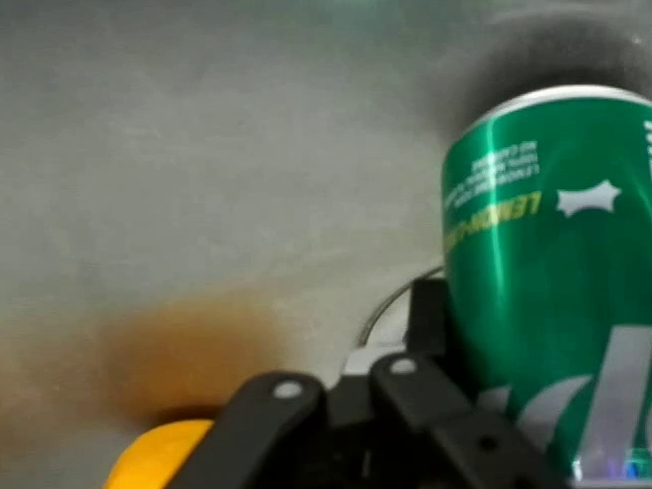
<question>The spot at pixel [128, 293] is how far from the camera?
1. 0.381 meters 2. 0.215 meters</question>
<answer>2</answer>
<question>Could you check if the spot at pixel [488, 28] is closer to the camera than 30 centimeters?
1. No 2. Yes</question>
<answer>2</answer>
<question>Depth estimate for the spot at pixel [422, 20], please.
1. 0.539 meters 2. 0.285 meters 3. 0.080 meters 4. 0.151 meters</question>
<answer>4</answer>
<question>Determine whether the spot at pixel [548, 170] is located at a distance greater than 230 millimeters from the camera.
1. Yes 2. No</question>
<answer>2</answer>
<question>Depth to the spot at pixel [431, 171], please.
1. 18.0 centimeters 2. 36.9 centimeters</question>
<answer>1</answer>
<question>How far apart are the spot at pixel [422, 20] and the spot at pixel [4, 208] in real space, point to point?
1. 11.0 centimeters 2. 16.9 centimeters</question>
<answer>1</answer>
